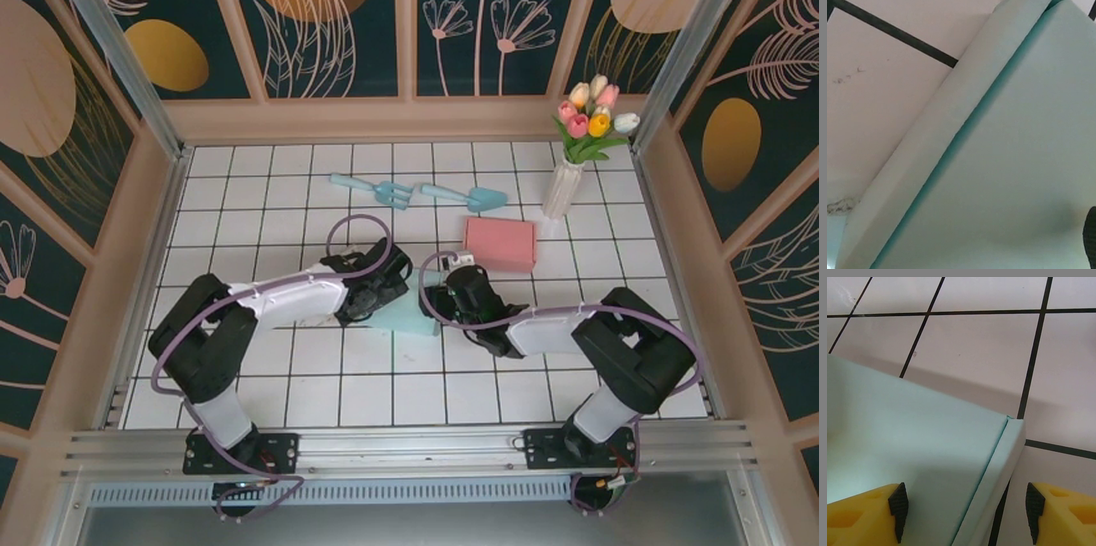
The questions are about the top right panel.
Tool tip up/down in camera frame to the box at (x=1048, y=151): up
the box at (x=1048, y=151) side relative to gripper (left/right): right
